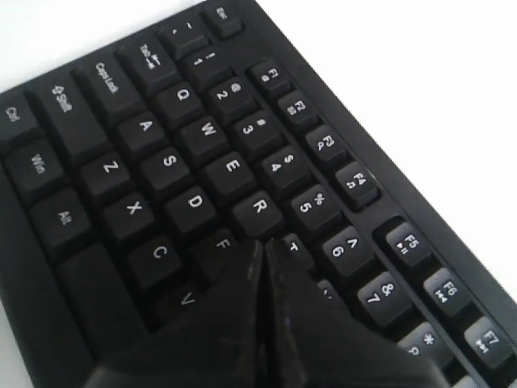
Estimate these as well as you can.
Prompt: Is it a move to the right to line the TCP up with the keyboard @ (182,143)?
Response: no

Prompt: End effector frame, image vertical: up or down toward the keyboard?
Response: up

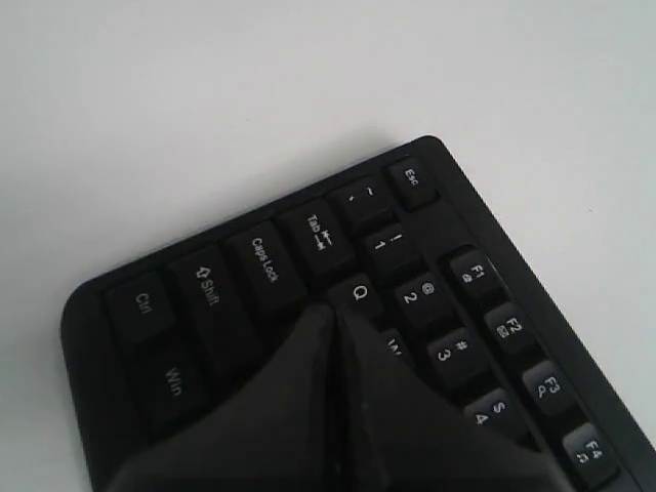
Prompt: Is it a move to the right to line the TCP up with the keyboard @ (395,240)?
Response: yes

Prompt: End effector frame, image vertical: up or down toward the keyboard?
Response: up

